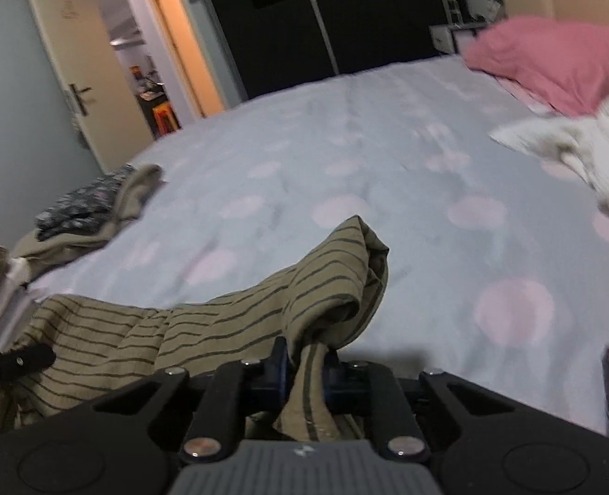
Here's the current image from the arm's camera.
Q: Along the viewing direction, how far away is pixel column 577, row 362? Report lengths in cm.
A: 18.5
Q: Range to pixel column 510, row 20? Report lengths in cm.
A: 82.5
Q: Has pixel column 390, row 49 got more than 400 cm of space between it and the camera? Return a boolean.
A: false
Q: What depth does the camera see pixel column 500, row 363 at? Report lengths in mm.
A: 213
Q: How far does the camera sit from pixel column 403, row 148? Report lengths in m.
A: 0.577
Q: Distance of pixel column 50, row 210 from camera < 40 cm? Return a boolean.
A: false
